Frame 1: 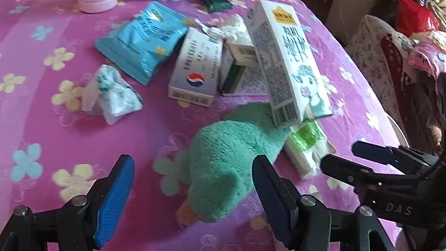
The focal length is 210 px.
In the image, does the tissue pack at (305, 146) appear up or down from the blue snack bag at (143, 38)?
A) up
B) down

B

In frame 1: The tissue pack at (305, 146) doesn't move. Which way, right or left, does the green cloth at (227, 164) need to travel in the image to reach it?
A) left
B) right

B

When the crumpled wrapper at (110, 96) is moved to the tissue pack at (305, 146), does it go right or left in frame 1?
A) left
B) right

B

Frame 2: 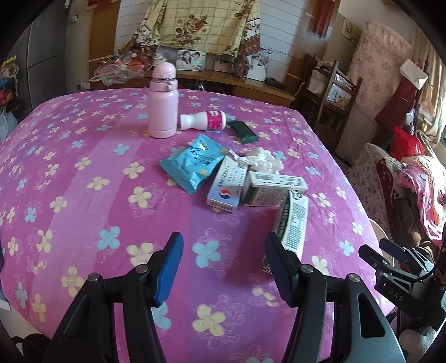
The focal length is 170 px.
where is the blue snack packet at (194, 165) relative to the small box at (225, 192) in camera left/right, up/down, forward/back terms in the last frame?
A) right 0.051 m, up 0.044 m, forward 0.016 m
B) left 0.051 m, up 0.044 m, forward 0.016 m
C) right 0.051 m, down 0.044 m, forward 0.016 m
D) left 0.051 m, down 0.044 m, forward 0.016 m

B

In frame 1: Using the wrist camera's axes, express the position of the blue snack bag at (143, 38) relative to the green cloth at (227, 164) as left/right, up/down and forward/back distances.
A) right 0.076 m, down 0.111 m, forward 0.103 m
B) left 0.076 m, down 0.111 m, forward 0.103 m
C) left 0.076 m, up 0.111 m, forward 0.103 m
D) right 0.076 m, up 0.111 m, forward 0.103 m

C

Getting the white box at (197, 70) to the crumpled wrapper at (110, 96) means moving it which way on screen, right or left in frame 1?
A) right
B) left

B

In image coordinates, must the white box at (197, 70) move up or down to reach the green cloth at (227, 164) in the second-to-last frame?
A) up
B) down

B

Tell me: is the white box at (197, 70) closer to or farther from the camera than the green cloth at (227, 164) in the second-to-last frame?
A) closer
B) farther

B

